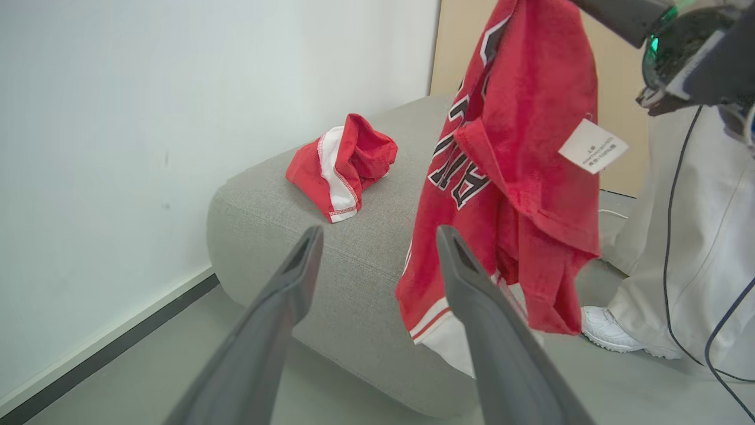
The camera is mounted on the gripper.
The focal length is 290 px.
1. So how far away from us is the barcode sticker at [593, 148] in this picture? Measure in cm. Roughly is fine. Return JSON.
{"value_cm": 18}
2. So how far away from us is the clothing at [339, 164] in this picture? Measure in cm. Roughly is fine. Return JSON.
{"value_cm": 39}
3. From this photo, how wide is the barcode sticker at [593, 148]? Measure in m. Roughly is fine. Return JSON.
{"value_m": 0.03}
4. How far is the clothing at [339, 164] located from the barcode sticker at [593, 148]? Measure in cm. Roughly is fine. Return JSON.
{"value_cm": 29}
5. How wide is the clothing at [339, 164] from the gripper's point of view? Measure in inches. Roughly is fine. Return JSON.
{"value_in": 6}
